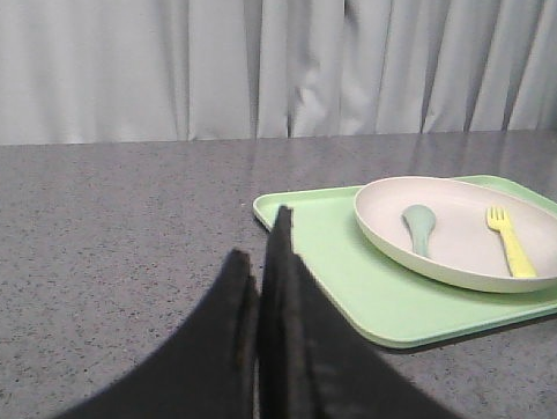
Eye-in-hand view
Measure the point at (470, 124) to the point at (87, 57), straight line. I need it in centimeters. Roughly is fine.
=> roughly 69 centimetres
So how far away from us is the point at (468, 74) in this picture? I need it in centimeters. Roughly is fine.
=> The depth is 99 centimetres.
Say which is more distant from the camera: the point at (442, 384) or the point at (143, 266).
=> That would be the point at (143, 266).
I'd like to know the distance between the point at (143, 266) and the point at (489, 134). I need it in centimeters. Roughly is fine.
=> Somewhere around 75 centimetres.
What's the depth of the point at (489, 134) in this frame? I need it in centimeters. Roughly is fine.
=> Looks like 103 centimetres.
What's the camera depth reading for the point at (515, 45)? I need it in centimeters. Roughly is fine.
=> That's 100 centimetres.
